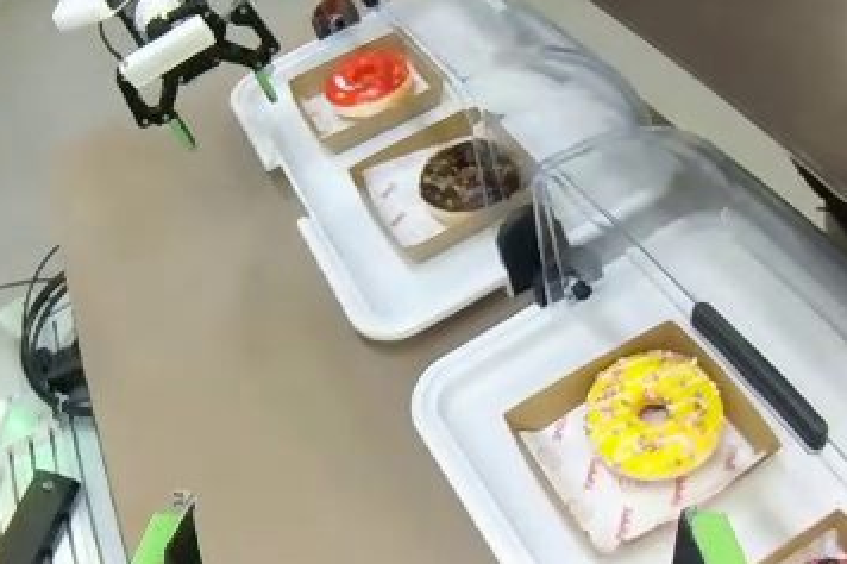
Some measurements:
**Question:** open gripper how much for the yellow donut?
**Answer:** 0.092 meters

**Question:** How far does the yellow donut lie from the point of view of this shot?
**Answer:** 0.567 meters

